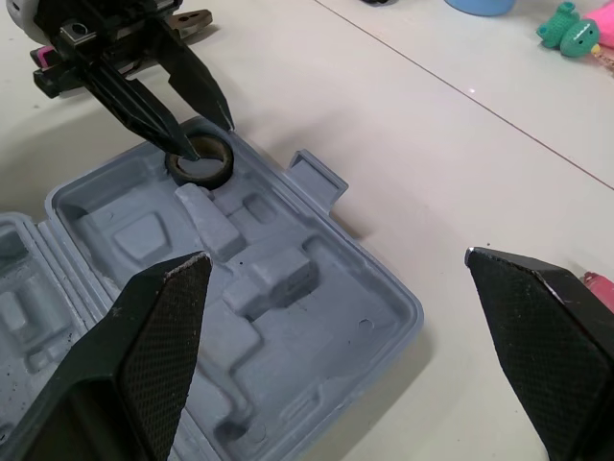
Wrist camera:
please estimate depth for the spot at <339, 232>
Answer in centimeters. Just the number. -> 21.4
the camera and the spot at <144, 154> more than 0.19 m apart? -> Yes
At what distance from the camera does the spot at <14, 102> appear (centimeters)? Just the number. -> 29.3
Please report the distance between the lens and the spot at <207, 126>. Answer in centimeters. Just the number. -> 25.7
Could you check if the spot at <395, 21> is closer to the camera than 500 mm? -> Yes
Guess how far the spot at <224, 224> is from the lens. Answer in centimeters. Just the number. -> 22.1
